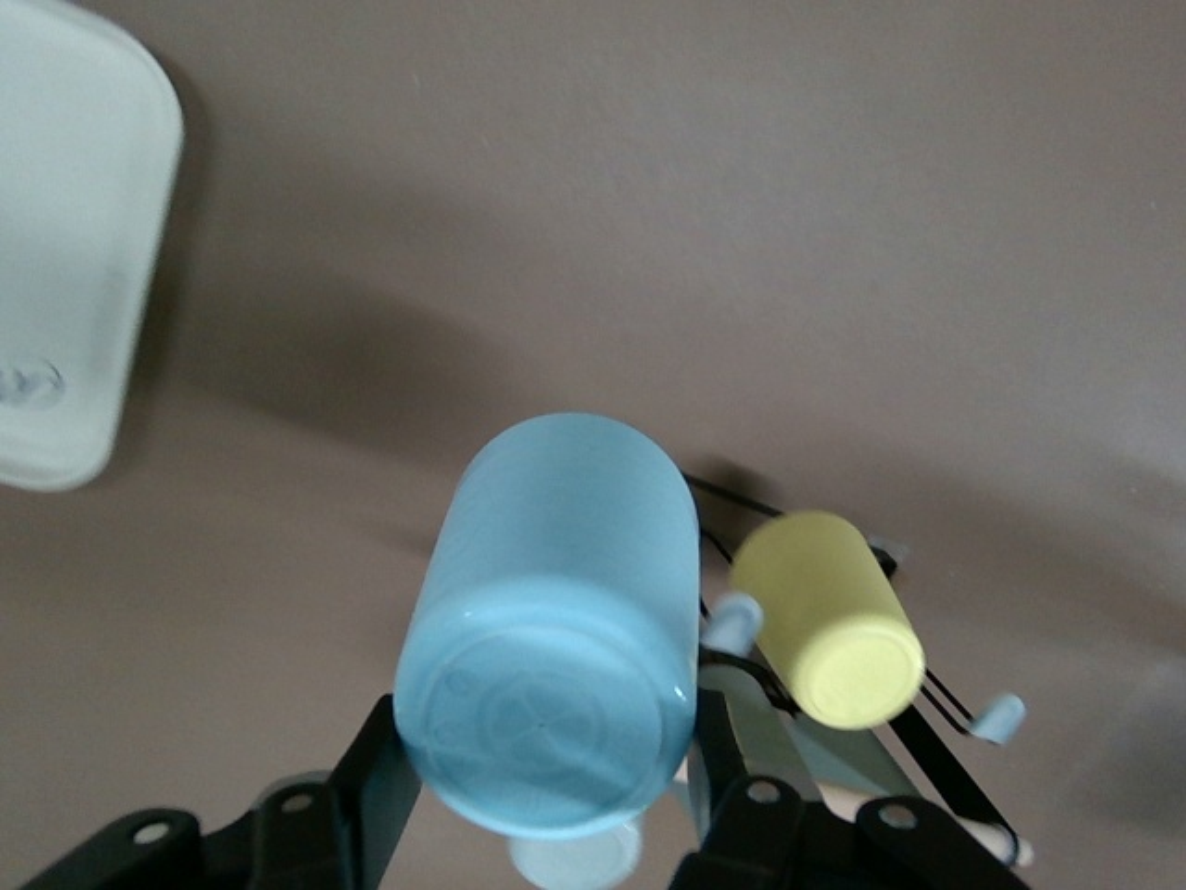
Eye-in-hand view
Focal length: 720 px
In this image, is the yellow tumbler narrower than 0.04 m? nope
distance from camera to the yellow tumbler? Measure in m. Leave out the unit. 0.306
Tell me the distance between the camera and the light blue cup. Measure in m. Leave out the unit. 0.129
